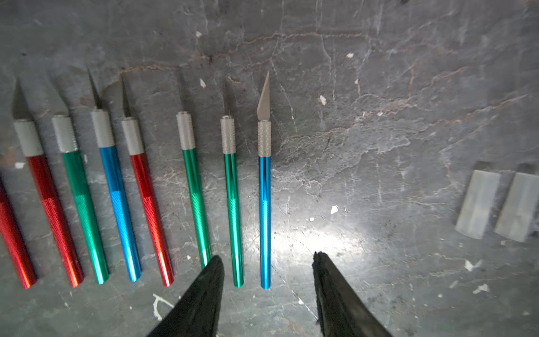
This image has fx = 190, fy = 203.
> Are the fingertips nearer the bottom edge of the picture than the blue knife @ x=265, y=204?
Yes.
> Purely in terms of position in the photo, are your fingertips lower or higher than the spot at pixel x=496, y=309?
Higher.
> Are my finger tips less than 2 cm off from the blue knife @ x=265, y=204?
No.
